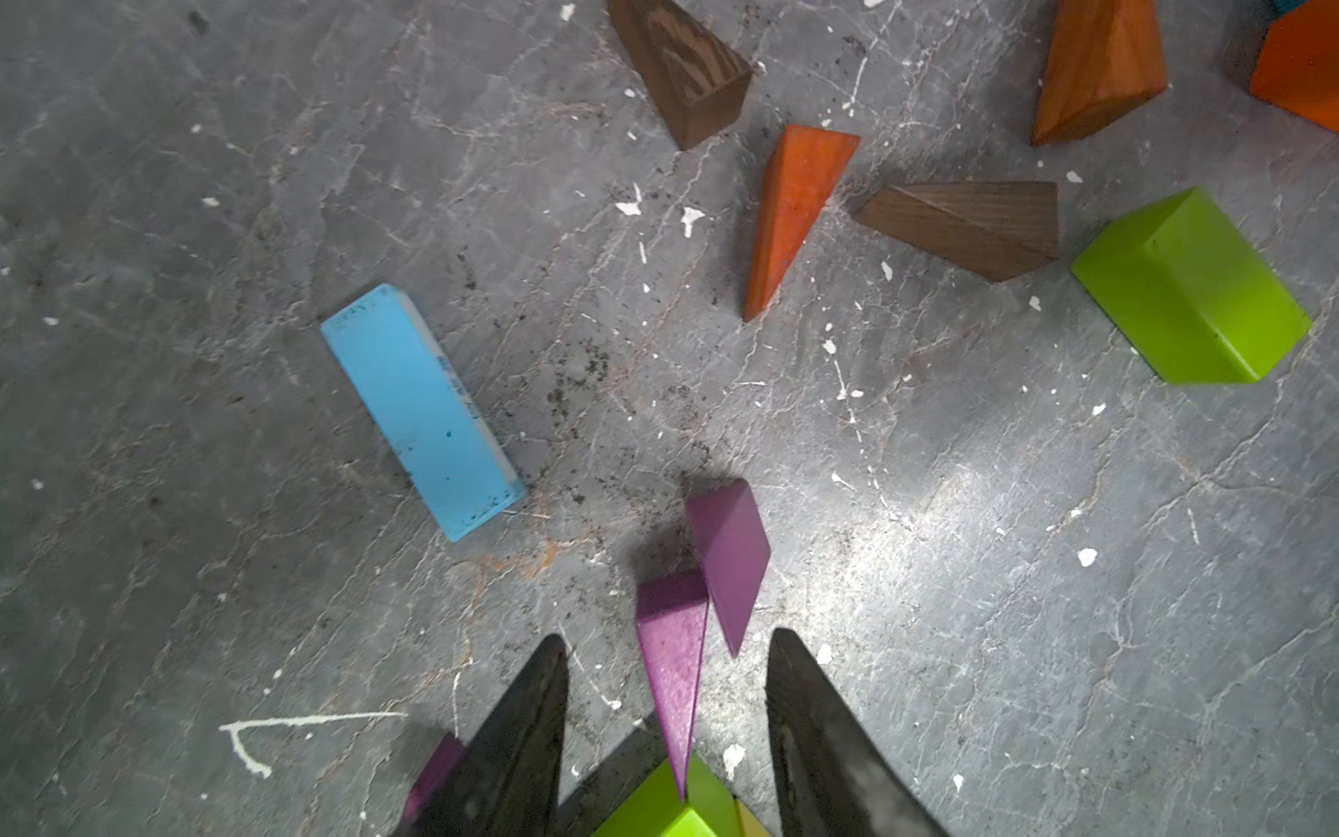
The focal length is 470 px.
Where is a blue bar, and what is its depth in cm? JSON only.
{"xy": [379, 335], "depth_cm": 16.4}
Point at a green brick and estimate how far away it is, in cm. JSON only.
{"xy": [1174, 274], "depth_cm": 15.8}
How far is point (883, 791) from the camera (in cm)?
6.3
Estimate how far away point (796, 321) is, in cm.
18.3
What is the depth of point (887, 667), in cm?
18.3
